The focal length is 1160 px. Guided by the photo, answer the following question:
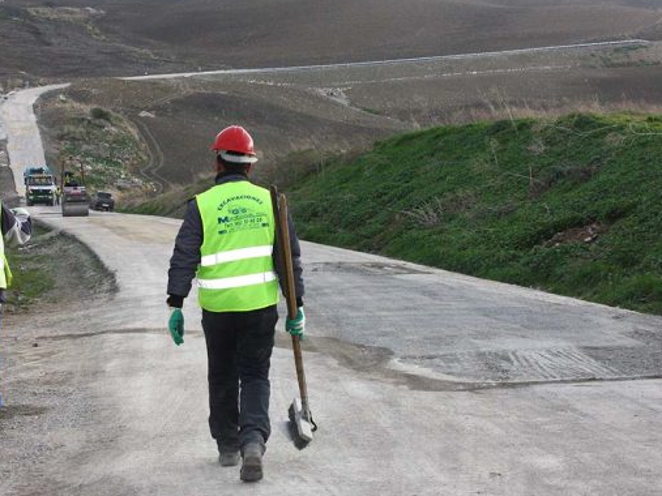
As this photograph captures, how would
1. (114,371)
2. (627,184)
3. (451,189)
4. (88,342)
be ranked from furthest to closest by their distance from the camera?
(451,189)
(627,184)
(88,342)
(114,371)

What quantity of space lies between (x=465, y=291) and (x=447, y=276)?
3305 mm

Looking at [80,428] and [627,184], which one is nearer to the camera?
[80,428]

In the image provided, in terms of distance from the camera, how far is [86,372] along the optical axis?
11463 millimetres

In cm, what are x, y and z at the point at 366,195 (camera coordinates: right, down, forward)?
(101, -151, 3326)

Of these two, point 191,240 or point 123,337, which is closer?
point 191,240

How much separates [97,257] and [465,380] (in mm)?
17089

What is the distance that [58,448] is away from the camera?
8.13 metres

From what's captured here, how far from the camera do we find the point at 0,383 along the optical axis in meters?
10.9

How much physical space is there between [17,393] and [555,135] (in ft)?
64.7

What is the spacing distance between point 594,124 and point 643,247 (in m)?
8.90

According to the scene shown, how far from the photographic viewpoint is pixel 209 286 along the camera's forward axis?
285 inches

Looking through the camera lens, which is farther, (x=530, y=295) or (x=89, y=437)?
(x=530, y=295)

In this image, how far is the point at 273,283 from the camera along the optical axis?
7.36 metres

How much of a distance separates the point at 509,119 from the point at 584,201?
988 cm

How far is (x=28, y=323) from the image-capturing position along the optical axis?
16408mm

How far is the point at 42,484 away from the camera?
7129mm

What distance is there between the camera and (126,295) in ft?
60.6

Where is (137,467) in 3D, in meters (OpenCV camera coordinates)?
(-1.23, 1.40, 7.36)

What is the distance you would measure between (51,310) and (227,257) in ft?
38.8

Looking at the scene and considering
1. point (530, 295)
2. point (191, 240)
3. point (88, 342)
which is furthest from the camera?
point (530, 295)

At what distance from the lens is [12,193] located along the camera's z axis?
227 feet

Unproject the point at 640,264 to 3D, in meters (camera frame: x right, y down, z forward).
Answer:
(4.76, 0.25, 17.88)
